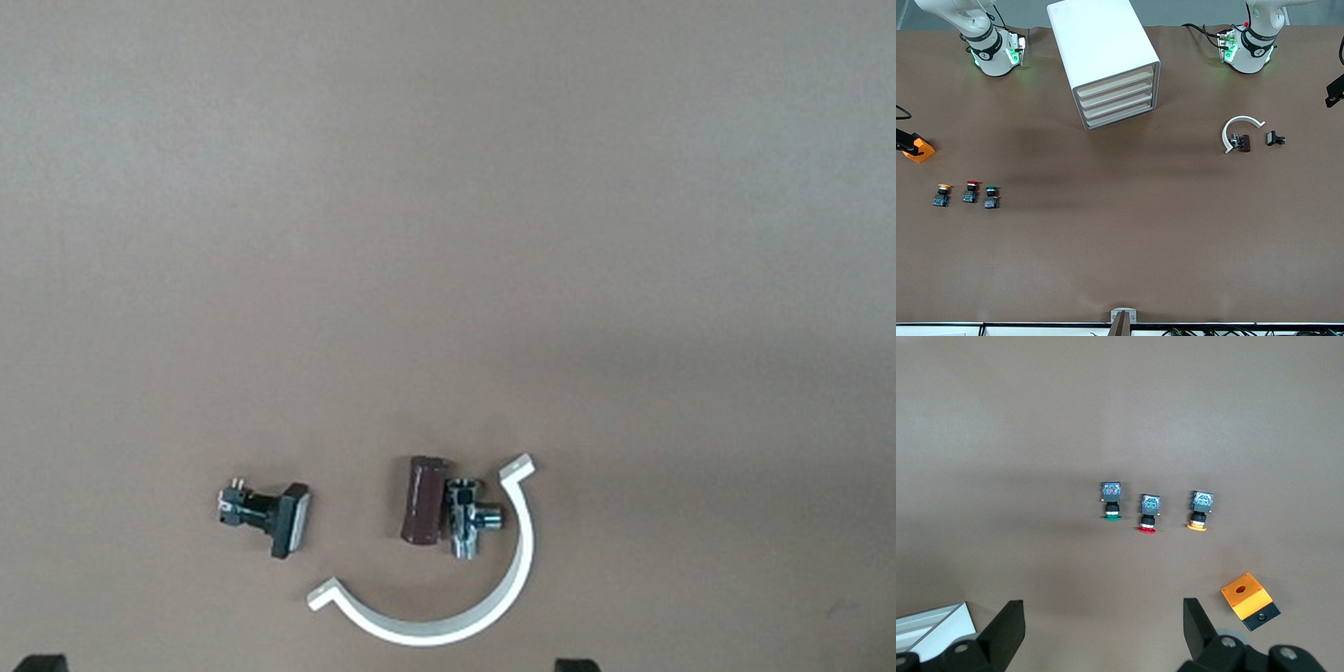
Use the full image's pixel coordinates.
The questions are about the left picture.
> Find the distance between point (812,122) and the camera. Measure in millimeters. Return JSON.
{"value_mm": 600}
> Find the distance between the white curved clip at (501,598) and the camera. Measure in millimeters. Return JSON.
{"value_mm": 610}
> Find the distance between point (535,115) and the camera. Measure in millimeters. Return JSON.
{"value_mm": 585}
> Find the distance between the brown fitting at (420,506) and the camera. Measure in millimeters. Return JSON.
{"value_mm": 595}
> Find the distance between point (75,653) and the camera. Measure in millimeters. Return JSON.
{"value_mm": 610}
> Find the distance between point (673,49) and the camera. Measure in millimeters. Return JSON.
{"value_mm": 586}
